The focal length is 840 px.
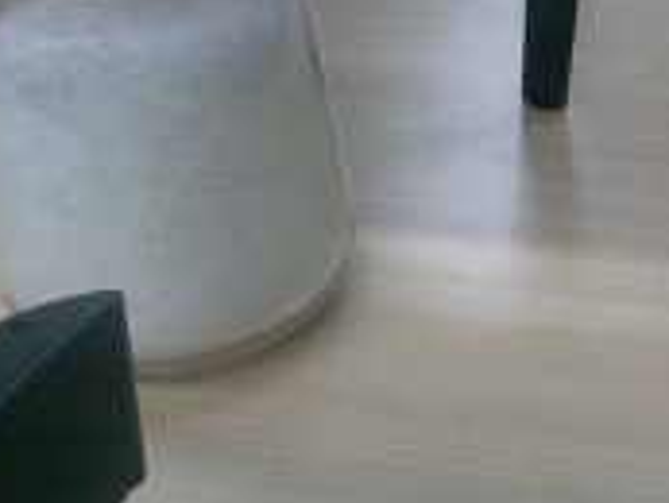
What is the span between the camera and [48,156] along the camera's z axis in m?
0.106

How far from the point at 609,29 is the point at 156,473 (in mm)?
175

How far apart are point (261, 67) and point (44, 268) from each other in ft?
0.126

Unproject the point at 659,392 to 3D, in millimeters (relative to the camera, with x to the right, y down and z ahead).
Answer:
(48, 21, 118)

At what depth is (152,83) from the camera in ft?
0.337

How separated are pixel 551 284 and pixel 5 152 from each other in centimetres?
8.5

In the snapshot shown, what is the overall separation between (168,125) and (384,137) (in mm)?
88

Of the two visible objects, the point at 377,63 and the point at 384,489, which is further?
the point at 377,63

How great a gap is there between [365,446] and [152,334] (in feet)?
0.108

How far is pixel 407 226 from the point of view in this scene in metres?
0.158

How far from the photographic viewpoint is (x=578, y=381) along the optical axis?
12.2cm

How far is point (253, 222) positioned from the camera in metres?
0.115

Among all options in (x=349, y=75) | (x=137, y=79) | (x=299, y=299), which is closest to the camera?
(x=137, y=79)

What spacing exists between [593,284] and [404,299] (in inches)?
1.28

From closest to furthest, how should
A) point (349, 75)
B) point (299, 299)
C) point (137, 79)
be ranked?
point (137, 79) < point (299, 299) < point (349, 75)

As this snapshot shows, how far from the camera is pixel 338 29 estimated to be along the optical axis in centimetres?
23.9

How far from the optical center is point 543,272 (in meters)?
0.143

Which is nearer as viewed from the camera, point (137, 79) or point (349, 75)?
point (137, 79)

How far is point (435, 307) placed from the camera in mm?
139

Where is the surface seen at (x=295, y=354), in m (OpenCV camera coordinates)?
(-0.006, 0.016, 0.133)

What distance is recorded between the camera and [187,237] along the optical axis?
0.366 ft

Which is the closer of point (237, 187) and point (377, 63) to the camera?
point (237, 187)

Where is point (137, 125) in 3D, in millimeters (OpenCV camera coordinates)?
(-23, -15, 104)
